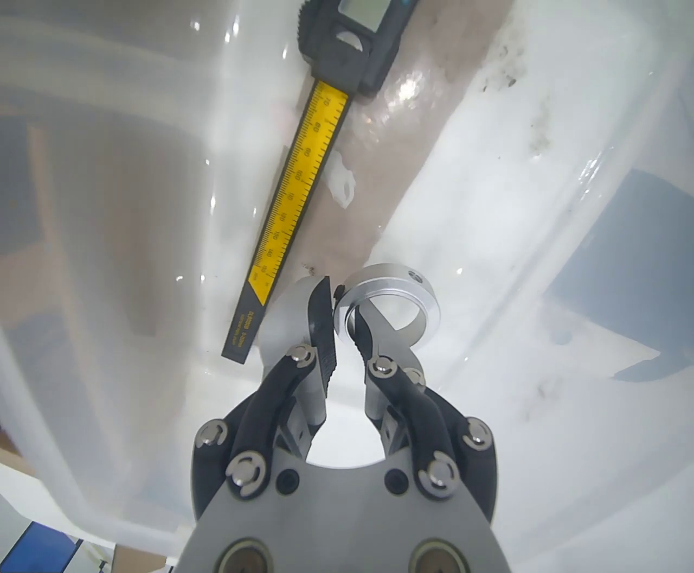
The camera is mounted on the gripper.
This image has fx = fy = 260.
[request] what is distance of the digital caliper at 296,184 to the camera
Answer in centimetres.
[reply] 11.4
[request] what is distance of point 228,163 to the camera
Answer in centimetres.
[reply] 11.8
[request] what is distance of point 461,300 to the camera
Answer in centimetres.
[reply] 15.0
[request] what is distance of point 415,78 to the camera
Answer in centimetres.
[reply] 10.1
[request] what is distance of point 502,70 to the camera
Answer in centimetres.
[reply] 9.8
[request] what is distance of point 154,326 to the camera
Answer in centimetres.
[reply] 16.3
